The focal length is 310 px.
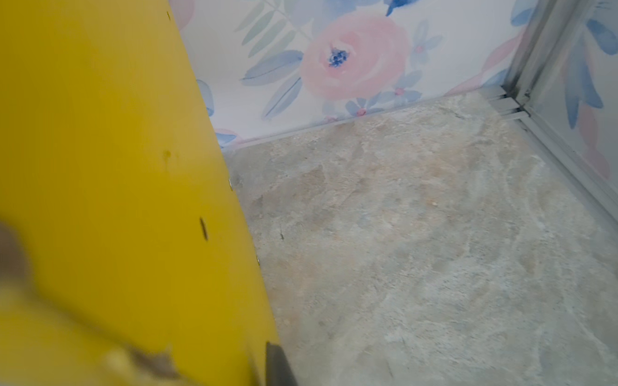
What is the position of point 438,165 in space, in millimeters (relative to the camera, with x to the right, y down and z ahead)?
(152, -33, 432)

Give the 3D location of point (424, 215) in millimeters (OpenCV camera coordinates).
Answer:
(124, 23, 392)

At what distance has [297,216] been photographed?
0.399 metres

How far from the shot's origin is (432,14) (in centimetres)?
42.7

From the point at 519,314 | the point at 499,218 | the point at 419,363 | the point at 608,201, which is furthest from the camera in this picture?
the point at 608,201

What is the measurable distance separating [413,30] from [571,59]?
0.630 ft

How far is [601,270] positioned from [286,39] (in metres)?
0.384

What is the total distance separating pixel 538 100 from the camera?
1.683 feet

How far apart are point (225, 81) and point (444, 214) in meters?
0.313

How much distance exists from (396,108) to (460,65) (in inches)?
3.72

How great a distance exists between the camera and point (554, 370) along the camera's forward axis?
1.011 ft

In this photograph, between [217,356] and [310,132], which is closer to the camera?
[217,356]

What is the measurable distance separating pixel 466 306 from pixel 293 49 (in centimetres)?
33.0

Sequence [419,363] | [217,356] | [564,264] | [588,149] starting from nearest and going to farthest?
[217,356]
[419,363]
[564,264]
[588,149]

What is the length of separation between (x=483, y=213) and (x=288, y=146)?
24.5cm

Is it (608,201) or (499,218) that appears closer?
(499,218)

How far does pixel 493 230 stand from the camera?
1.246 feet

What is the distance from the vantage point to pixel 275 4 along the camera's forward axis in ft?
1.195

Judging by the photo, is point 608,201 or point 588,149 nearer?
point 608,201

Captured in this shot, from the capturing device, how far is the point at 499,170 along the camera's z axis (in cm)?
42.2

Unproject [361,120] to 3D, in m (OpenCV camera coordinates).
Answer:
(0.070, -0.101, 0.484)

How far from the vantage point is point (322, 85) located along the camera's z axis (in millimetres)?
463

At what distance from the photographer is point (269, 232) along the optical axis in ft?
1.265
